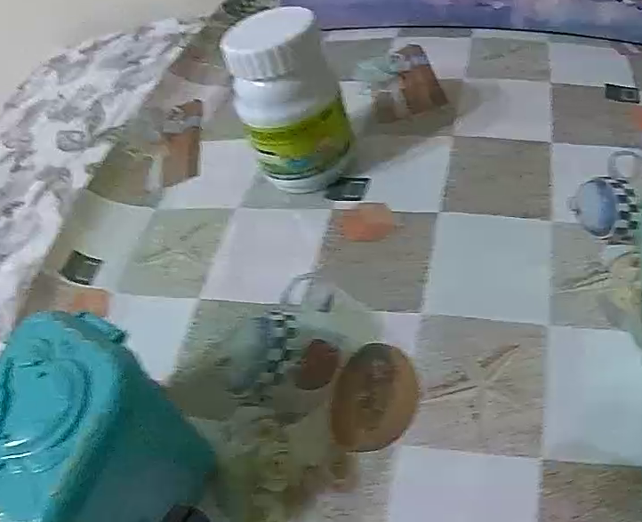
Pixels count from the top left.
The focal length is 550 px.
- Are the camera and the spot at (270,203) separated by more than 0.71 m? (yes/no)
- No
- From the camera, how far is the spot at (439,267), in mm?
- The spot at (439,267) is at a depth of 274 mm.
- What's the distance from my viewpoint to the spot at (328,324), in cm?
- The spot at (328,324) has a depth from the camera of 26.9 cm.
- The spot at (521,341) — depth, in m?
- The spot at (521,341) lies at roughly 0.237 m from the camera.
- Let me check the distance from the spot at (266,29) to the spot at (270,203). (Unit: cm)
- The spot at (266,29) and the spot at (270,203) sit about 10.8 cm from each other.
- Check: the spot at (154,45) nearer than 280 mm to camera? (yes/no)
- No
